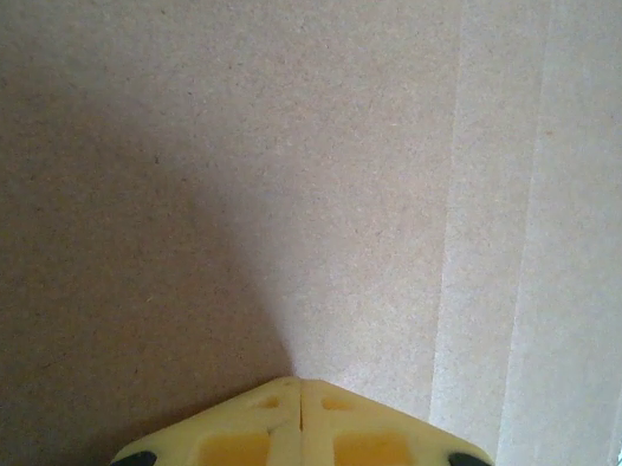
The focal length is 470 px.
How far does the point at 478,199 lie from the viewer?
137 mm

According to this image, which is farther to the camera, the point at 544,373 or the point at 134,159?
the point at 544,373

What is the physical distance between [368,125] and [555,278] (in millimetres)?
132

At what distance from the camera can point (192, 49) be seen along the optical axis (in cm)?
6.9

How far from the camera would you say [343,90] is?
9.3cm

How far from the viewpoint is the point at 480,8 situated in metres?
0.121

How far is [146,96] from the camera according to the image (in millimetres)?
66

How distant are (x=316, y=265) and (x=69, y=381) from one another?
0.162 feet

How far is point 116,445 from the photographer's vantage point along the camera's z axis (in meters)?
0.073

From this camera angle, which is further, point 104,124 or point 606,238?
point 606,238

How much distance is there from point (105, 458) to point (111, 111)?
54 mm

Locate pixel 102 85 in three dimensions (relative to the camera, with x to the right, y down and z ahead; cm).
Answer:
(-2.8, -2.0, 6.1)

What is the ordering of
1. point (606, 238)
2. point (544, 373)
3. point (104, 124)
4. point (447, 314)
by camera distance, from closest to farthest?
point (104, 124) → point (447, 314) → point (544, 373) → point (606, 238)

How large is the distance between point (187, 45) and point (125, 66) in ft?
0.034

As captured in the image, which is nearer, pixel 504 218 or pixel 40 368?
pixel 40 368

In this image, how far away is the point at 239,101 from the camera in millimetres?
77

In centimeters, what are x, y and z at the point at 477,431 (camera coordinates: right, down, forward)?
(5.9, 7.0, 16.7)

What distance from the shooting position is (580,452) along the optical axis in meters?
0.266

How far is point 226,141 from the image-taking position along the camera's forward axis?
76mm

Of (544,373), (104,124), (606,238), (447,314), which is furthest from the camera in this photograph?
(606,238)

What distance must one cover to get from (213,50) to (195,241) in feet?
0.099

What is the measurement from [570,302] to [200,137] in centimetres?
19.5

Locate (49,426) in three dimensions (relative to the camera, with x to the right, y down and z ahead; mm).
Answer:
(-38, 28, 65)
